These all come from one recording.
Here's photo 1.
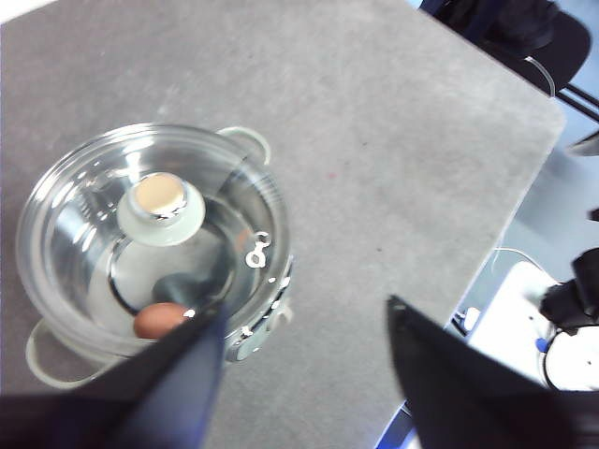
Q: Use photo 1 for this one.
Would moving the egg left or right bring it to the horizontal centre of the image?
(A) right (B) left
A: A
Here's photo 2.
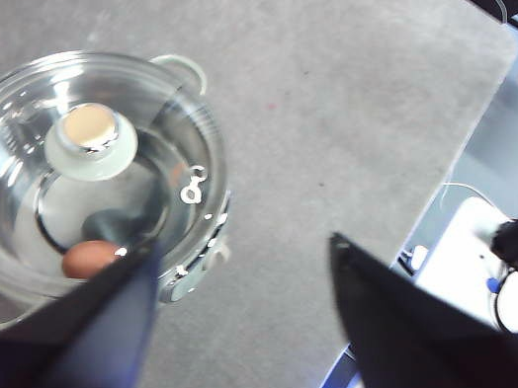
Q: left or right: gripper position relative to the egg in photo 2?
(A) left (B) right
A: B
